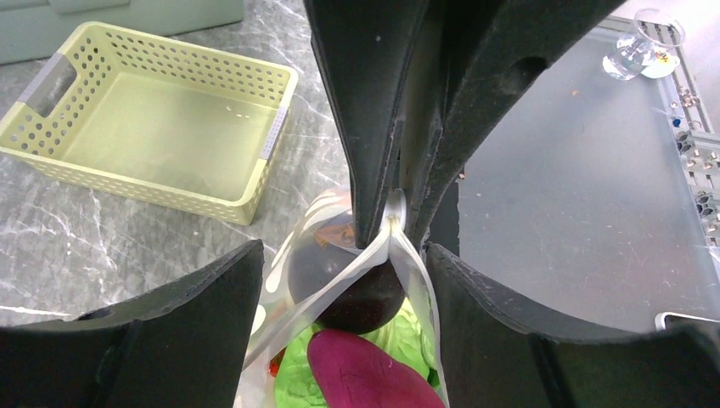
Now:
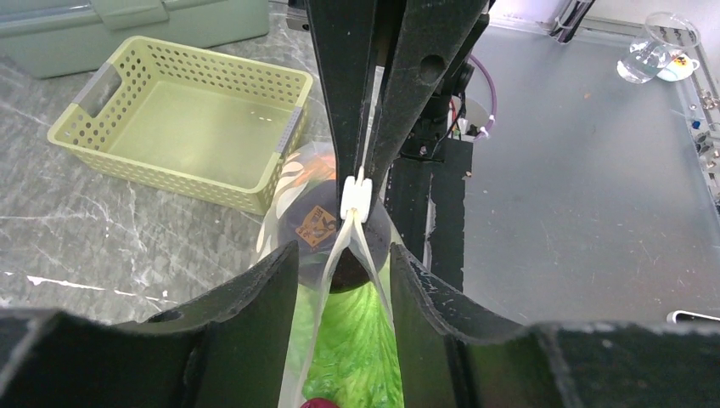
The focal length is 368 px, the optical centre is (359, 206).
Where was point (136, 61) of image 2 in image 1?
[93, 51]
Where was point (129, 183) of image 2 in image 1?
[92, 191]
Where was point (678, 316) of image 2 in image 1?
[666, 318]
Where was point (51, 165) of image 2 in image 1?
out of view
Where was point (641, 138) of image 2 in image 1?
[627, 136]
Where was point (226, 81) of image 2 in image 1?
[199, 74]
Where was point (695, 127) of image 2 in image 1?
[676, 125]
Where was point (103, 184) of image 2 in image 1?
[60, 192]
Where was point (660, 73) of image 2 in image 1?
[644, 70]
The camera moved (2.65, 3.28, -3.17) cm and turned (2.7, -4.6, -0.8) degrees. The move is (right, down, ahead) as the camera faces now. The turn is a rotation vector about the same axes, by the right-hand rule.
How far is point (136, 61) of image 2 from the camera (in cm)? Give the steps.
Same point in image 1: (93, 51)
Lens distortion: small
Without the rotation = (93, 51) rotated by (-2.7, 4.6, 0.8) degrees = (142, 75)
Parallax in y = 75 − 61 = 14 px
Pixels from centre = 75 − 206 = -131 px
Depth = (focal length × move down − pixels from centre × move ahead) / parallax = (368 × 3.28 − (-131) × (-3.17)) / 14 = (1207.04 − 415.27) / 14 = 791.77 / 14 = 56.6 cm
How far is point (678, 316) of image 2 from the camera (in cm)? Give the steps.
Same point in image 1: (666, 318)
Lens distortion: small
Without the rotation = (666, 318) rotated by (-2.7, 4.6, 0.8) degrees = (724, 352)
Parallax in x = 724 − 678 = 46 px
Pixels from centre = 724 − 359 = 365 px
Depth = (focal length × move right − pixels from centre × move ahead) / parallax = (368 × 2.65 − 365 × (-3.17)) / 46 = (975.2 − (-1157.05)) / 46 = 2132.25 / 46 = 46.4 cm
